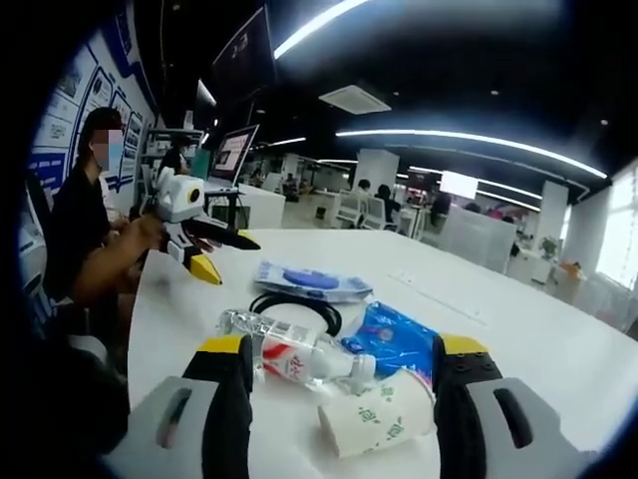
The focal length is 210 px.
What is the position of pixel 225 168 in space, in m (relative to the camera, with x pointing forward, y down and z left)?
(0.715, -0.298, 0.446)

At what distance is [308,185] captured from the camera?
5.287 metres

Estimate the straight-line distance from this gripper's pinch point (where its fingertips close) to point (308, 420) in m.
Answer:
0.121

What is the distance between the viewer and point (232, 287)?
0.346 m

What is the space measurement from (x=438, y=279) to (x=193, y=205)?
62.7cm

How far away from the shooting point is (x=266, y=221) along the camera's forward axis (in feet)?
6.871

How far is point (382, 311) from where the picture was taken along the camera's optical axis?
261 millimetres

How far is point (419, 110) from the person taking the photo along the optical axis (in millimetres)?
3001

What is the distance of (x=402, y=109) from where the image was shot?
3163 millimetres

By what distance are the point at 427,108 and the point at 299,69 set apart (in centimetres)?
218.3

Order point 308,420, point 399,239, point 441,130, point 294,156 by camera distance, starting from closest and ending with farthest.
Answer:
1. point 308,420
2. point 399,239
3. point 441,130
4. point 294,156

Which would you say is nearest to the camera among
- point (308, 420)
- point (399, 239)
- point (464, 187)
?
point (308, 420)

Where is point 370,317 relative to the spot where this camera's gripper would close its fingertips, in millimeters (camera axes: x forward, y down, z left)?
(132, 40, -30)

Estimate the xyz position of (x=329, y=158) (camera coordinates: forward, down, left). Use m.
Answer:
(5.163, -2.200, 0.232)

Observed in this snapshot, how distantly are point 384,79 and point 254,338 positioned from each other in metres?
3.425

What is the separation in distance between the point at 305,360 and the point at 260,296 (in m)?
0.180

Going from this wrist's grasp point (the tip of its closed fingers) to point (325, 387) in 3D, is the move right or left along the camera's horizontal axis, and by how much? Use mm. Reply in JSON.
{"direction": "left", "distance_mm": 25}

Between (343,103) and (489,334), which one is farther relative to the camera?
(343,103)

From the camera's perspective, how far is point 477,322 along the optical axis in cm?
36.0

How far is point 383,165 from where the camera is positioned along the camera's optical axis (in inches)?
187.68

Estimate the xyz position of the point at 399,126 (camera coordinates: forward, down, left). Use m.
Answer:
(3.844, -2.465, -1.277)

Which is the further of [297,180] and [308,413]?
[297,180]

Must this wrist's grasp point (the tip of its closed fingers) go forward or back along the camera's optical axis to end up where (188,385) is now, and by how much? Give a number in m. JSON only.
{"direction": "back", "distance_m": 0.077}

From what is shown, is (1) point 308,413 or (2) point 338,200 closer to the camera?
(1) point 308,413

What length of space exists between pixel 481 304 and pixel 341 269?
0.389 m

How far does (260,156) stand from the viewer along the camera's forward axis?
5.164m

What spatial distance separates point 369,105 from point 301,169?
2.689 m
